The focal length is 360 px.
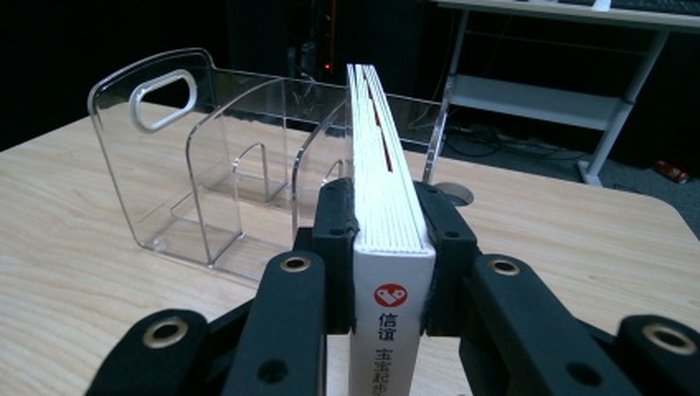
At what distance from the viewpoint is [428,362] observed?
24.6 cm

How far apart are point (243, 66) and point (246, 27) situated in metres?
0.16

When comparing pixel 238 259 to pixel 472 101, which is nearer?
pixel 238 259

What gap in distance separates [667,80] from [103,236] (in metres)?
2.15

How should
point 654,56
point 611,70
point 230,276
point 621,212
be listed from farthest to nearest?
point 611,70 > point 654,56 > point 621,212 > point 230,276

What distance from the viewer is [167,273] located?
0.985ft

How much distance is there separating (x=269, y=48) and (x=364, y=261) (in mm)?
1662

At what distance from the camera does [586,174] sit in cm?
164.7

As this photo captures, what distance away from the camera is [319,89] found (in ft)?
1.10

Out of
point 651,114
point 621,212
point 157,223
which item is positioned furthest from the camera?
point 651,114

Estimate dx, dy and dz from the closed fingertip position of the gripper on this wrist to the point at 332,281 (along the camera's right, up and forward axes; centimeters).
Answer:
(-1.3, -1.2, -3.3)

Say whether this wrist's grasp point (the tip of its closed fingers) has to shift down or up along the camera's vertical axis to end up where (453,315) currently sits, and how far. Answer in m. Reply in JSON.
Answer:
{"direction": "down", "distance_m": 0.020}

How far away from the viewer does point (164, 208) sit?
34.0cm

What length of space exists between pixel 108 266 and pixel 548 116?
1767 millimetres

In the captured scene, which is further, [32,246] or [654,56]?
[654,56]

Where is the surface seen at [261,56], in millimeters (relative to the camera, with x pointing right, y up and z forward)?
(-382, 613, 1558)

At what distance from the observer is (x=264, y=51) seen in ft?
5.11

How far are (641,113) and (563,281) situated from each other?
1.89m

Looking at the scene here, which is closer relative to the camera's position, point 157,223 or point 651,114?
point 157,223

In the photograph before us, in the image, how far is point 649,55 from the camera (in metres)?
1.36

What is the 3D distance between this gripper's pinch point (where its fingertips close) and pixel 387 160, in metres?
0.02

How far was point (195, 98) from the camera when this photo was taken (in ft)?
1.14

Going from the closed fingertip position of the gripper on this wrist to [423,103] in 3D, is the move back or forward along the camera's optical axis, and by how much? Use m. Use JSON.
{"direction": "forward", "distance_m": 0.190}

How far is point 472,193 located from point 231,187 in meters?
0.27

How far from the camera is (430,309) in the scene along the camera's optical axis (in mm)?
81

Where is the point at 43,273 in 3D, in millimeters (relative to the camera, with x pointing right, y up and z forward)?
(-252, -62, 294)

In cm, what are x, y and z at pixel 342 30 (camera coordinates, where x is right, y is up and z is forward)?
(-3.3, 79.7, 170.4)
